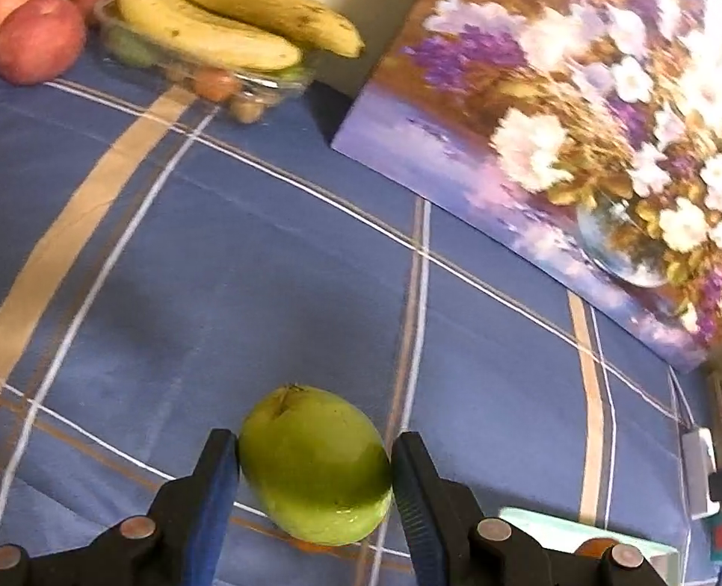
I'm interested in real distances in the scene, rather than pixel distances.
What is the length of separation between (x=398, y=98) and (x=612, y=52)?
0.189 meters

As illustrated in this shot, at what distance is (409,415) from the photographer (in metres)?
0.282

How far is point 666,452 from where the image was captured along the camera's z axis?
43.1 centimetres

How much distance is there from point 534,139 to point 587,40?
4.03 inches

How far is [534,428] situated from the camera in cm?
33.0

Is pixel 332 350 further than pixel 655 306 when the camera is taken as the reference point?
No

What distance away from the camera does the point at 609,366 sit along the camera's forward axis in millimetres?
433

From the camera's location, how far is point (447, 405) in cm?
30.0

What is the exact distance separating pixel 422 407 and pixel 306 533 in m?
0.194

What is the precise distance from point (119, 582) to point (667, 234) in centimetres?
51.7

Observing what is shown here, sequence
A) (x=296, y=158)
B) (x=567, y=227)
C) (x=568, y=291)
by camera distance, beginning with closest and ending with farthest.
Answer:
(x=296, y=158), (x=567, y=227), (x=568, y=291)

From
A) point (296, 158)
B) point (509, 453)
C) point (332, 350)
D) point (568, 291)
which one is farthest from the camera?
point (568, 291)

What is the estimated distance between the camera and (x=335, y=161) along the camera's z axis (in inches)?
14.59

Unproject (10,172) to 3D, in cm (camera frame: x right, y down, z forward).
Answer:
(-21.9, -8.1, 22.0)

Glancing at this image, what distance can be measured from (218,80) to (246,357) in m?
0.223

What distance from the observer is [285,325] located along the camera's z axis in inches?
10.57

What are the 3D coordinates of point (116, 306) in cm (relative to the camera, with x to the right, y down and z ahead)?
(-13.1, 0.6, 22.1)

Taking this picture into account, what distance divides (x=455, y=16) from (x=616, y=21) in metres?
0.137

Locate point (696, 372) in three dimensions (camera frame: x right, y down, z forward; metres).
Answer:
(0.558, 0.117, 0.597)

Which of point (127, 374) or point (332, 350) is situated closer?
point (127, 374)

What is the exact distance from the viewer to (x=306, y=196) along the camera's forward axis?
331 mm

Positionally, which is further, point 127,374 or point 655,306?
point 655,306

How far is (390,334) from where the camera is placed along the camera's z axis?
0.304 metres
